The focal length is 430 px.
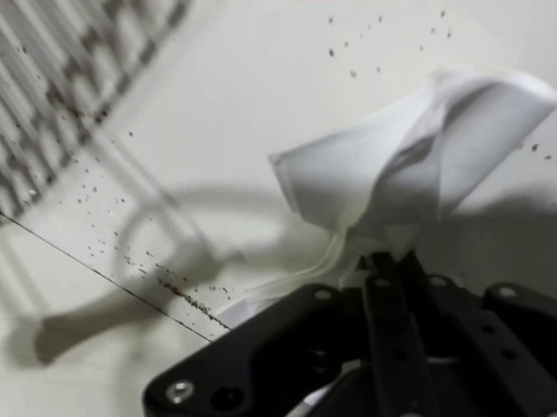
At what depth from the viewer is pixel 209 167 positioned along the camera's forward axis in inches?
7.46

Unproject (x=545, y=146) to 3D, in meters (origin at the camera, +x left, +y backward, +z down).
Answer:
(-0.096, -0.146, -0.022)

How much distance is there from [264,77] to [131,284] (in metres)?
0.148

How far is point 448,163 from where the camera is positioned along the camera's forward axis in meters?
0.137

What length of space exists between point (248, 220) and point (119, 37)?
0.090 metres

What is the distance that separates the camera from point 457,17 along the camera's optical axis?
0.436 feet

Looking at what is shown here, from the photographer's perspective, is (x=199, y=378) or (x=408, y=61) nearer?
(x=199, y=378)

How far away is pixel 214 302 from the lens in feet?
0.778

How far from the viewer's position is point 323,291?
120 millimetres

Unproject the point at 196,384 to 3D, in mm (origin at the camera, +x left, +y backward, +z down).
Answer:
(17, -88, 36)

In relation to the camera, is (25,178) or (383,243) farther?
(25,178)

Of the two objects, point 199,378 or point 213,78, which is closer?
point 199,378

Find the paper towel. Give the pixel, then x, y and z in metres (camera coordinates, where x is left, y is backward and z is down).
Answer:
[401, 165], at (-0.040, -0.137, -0.014)

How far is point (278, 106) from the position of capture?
166 millimetres

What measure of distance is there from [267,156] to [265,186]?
1.6cm

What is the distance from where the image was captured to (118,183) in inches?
8.21

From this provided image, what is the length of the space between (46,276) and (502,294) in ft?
0.788

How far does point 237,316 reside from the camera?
0.235 m
